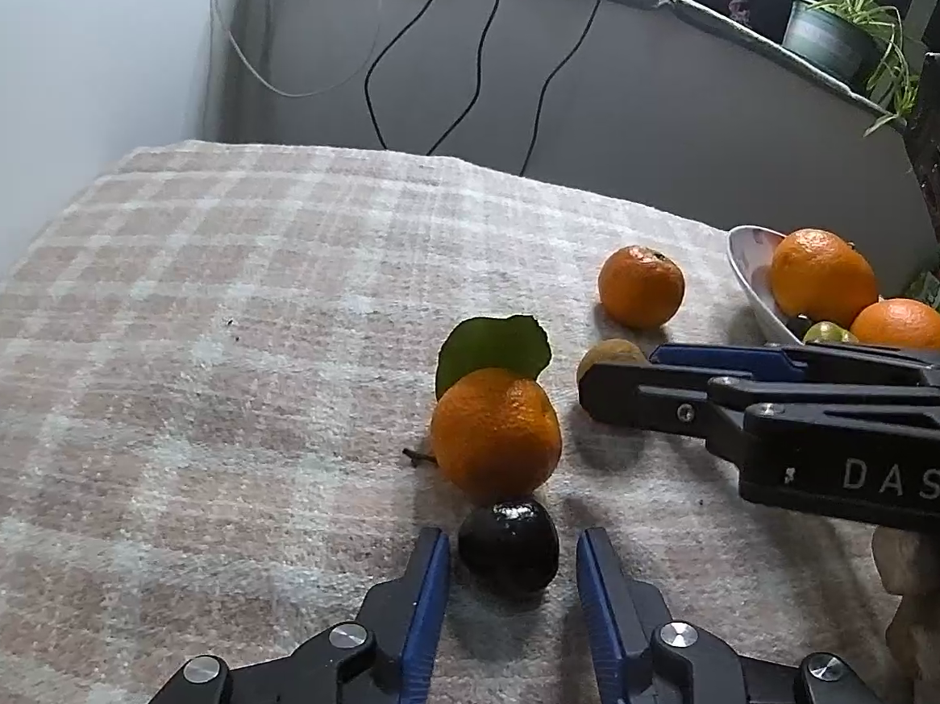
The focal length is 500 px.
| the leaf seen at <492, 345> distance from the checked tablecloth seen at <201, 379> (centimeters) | 10 |
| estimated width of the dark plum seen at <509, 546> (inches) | 1 |
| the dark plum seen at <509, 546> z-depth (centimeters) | 11 |
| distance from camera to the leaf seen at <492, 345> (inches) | 5 |
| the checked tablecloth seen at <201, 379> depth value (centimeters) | 14 |
